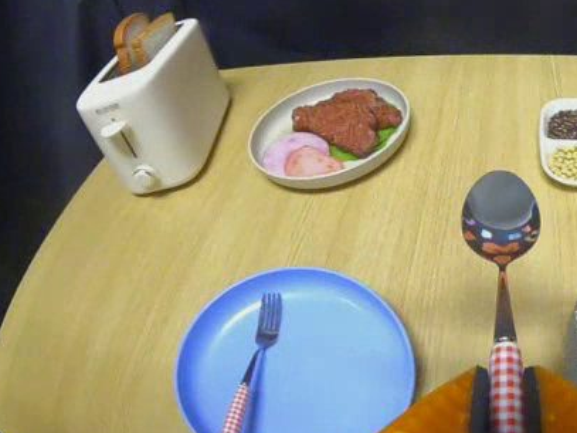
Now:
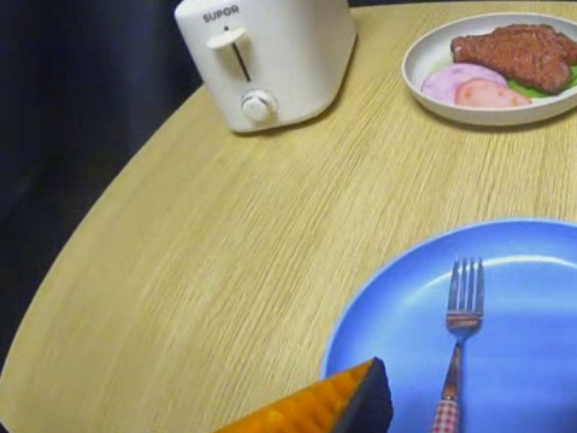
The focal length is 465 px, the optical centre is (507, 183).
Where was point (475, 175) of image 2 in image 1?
[292, 229]
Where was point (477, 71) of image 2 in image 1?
[307, 139]
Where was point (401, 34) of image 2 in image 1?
[264, 100]
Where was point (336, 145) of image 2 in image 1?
[203, 204]
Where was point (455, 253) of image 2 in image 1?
[260, 291]
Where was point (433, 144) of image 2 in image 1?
[267, 203]
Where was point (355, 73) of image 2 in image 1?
[223, 138]
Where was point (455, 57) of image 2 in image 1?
[294, 126]
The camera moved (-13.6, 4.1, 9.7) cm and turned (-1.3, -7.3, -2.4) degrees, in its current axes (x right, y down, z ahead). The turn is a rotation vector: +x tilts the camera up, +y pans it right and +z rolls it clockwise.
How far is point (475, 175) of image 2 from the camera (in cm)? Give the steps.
Match in image 1: (292, 229)
Lens distortion: too large to triangulate
Estimated depth ~ 35.3 cm
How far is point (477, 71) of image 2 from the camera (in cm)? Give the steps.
Match in image 1: (307, 139)
Lens distortion: too large to triangulate
Estimated depth ~ 43.2 cm
